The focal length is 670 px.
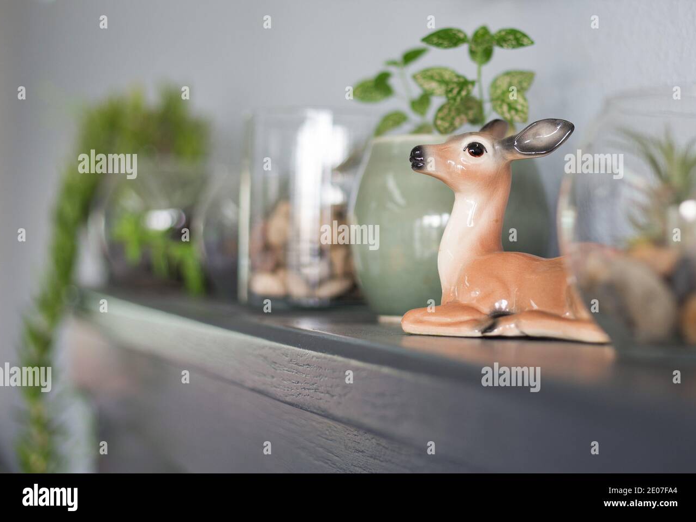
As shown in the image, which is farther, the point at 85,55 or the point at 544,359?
the point at 85,55

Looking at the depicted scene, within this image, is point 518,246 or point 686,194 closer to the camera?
point 686,194

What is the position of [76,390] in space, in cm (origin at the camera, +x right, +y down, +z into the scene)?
(-55, 26, 136)

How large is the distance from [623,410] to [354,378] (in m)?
0.20

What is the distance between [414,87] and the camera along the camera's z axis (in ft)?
2.88

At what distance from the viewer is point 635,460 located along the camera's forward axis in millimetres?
296

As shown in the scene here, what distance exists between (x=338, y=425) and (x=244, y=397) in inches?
6.7

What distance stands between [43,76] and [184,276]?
1.69m

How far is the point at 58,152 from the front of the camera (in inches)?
86.2

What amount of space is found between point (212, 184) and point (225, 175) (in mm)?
135

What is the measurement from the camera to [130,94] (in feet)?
5.38

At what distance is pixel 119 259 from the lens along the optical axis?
1262 millimetres

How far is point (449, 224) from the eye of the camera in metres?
0.55

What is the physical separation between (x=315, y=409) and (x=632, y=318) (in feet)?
0.81

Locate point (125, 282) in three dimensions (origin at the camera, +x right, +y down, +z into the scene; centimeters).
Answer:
(-41, 4, 124)

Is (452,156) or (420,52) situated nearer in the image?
(452,156)

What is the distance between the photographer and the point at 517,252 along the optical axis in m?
0.53

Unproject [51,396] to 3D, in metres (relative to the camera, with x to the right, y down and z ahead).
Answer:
(-0.79, 0.36, 1.80)

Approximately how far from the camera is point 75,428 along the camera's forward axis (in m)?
1.94

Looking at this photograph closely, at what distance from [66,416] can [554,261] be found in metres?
1.81

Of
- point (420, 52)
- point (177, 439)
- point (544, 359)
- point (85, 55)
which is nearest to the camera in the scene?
point (544, 359)

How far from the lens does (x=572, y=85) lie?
663 mm

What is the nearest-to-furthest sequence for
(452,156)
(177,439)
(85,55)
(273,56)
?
1. (452,156)
2. (177,439)
3. (273,56)
4. (85,55)
